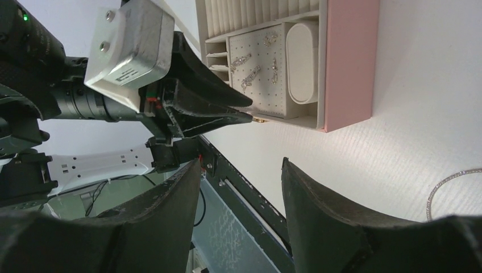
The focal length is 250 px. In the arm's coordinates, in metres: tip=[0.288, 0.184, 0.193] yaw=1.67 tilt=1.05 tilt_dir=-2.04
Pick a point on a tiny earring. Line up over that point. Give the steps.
Tiny earring: pixel (240, 62)
Where the gripper would land: (392, 113)
Offset right in the image ≈ -0.161 m
Offset up in the image ≈ 0.039 m
Image right, in the arm's axes = (cos(yaw), sin(yaw)) = (cos(1.67), sin(1.67)) = (-0.099, 0.995)
Image up, in the arm's axes = (-sin(yaw), cos(yaw)) = (-0.995, -0.099)
Move = offset right × image right + offset up × image up = -0.161 × (-0.099, 0.995) + 0.039 × (-0.995, -0.099) = (-0.023, -0.164) m
Goal = tip + move = (0.288, 0.184) + (-0.023, -0.164) = (0.265, 0.020) m
Length of the move = √((-0.023)² + (-0.164)²) = 0.166 m
Lined up already (within 0.02 m)? 0.166 ≥ 0.02, so no
